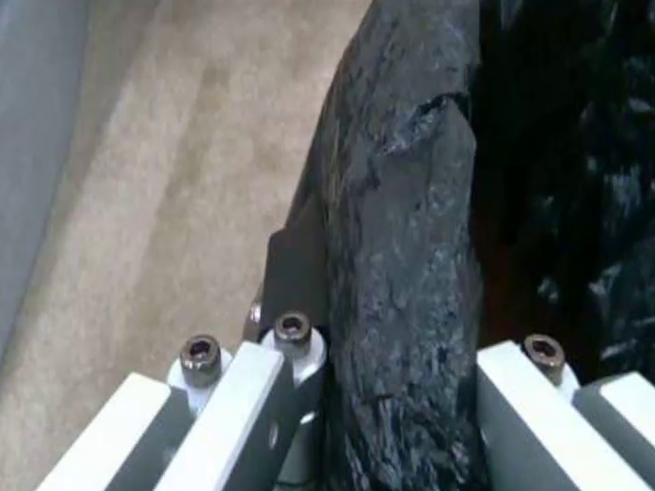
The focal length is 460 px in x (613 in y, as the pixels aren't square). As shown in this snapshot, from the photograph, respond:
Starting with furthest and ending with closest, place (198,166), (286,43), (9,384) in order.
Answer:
(286,43)
(198,166)
(9,384)

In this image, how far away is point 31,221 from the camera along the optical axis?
0.54m

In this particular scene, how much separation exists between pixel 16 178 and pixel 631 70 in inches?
22.65

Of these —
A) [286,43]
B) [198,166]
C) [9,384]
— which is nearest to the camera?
[9,384]

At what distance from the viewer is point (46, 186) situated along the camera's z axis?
0.57 meters

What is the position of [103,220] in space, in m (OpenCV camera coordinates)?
(-0.288, -0.024, 0.575)

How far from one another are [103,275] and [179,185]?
0.13 meters

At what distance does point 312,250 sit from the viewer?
0.410ft

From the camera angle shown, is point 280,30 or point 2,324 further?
point 280,30

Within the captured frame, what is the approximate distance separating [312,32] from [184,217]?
32.2 centimetres

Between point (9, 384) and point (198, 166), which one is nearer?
point (9, 384)

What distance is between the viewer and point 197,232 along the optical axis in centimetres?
56.9

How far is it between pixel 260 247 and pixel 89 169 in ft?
0.86

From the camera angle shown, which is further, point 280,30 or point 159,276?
point 280,30

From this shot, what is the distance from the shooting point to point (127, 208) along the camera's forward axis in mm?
584

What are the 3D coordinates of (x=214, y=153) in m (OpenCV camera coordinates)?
(-0.157, -0.096, 0.624)

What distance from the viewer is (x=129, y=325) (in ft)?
1.69

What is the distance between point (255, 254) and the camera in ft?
1.82

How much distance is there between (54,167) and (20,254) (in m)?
0.11

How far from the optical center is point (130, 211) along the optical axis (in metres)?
0.58

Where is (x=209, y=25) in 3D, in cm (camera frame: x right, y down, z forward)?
(-19.8, -27.6, 74.5)

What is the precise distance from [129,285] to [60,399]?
11.5 centimetres

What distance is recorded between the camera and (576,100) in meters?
0.19
